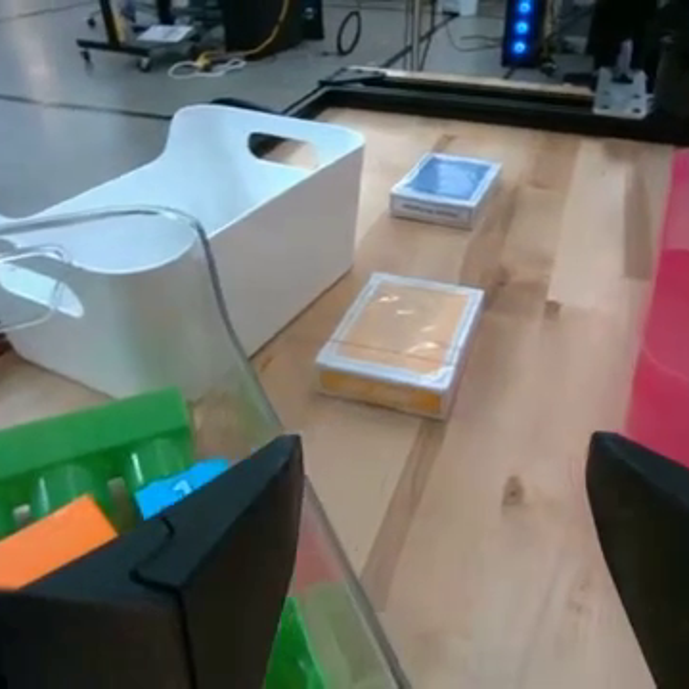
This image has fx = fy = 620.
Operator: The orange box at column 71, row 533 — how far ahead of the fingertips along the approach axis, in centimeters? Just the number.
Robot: 6.7
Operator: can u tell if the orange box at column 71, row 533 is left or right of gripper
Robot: left
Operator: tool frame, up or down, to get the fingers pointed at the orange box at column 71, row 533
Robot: down
